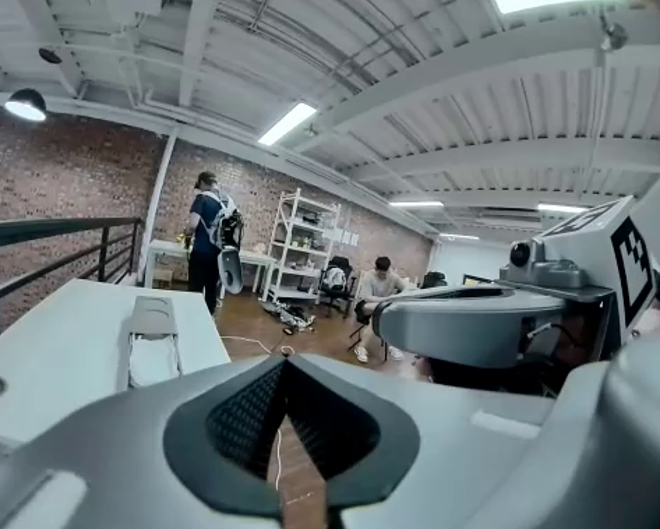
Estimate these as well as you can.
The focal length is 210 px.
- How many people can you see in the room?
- Two people
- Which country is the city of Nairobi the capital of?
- Kenya
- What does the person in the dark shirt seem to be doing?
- Standing at a table, wearing a backpack-like device
- Along the viewing direction, how far away is the point at (x=371, y=109) in meters?
- Roughly 1.55 m from the viewpoint.
- Say the depth of the point at (x=399, y=229). Measure in meters.
- 4.89 m.
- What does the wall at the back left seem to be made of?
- It seems to be made of reddish-brown bricks.
- Which object has the greater depth, the box at (x=154, y=323) or the point at (x=303, y=168)?
- The point at (x=303, y=168) is further away.
